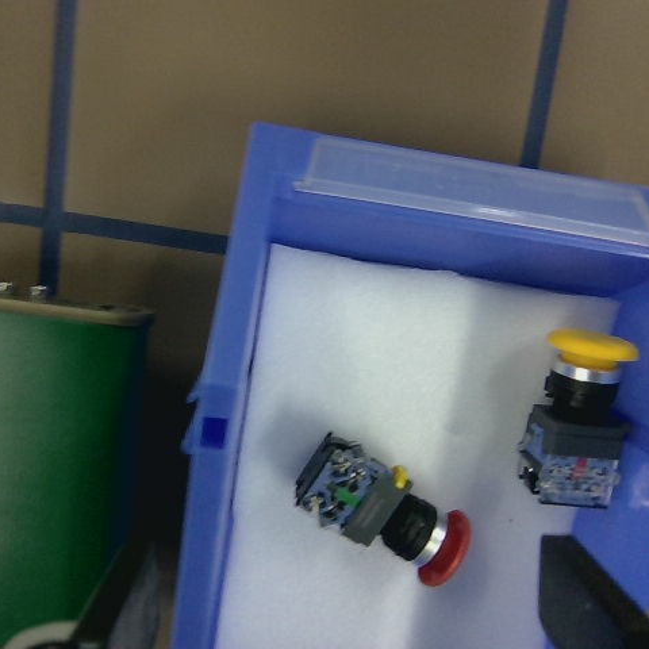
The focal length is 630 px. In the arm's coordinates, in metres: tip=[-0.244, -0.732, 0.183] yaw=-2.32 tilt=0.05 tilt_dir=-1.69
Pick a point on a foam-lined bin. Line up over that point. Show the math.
Foam-lined bin: at (398, 280)
Spot straight below the gripper: (311, 419)
Gap right in the image: about 0.041 m
Gap up in the image: about 0.066 m
Image right, in the arm's axes = (cos(yaw), sin(yaw)) = (cos(-2.32), sin(-2.32)) = (-0.681, -0.732)
Image up, in the arm's axes = (-sin(yaw), cos(yaw)) = (0.732, -0.681)
Move = gap right * image right + gap up * image up = 0.041 * (-0.681, -0.732) + 0.066 * (0.732, -0.681) = (0.020, -0.075) m
New position = tip + move = (-0.244, -0.732) + (0.020, -0.075) = (-0.224, -0.807) m
Distance to move = sqrt(0.020^2 + (-0.075)^2) = 0.078 m
Already lined up (within 0.02 m)? 0.078 >= 0.02, so no
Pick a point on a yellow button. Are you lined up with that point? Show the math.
Yellow button: at (590, 350)
Spot straight below the gripper: (311, 419)
Gap right in the image: about 0.122 m
Gap up in the image: about 0.034 m
Image right, in the arm's axes = (cos(yaw), sin(yaw)) = (cos(-2.32), sin(-2.32)) = (-0.681, -0.732)
Image up, in the arm's axes = (-sin(yaw), cos(yaw)) = (0.732, -0.681)
Move = gap right * image right + gap up * image up = 0.122 * (-0.681, -0.732) + 0.034 * (0.732, -0.681) = (-0.058, -0.112) m
New position = tip + move = (-0.244, -0.732) + (-0.058, -0.112) = (-0.302, -0.844) m
Distance to move = sqrt((-0.058)^2 + (-0.112)^2) = 0.126 m
Lined up (within 0.02 m)? 0.126 >= 0.02, so no
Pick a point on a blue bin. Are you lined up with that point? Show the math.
Blue bin: at (638, 246)
Spot straight below the gripper: (311, 419)
Gap right in the image: about 0.137 m
Gap up in the image: about 0.078 m
Image right, in the arm's axes = (cos(yaw), sin(yaw)) = (cos(-2.32), sin(-2.32)) = (-0.681, -0.732)
Image up, in the arm's axes = (-sin(yaw), cos(yaw)) = (0.732, -0.681)
Move = gap right * image right + gap up * image up = 0.137 * (-0.681, -0.732) + 0.078 * (0.732, -0.681) = (-0.036, -0.153) m
New position = tip + move = (-0.244, -0.732) + (-0.036, -0.153) = (-0.280, -0.885) m
Distance to move = sqrt((-0.036)^2 + (-0.153)^2) = 0.157 m
Lined up (within 0.02 m)? 0.157 >= 0.02, so no
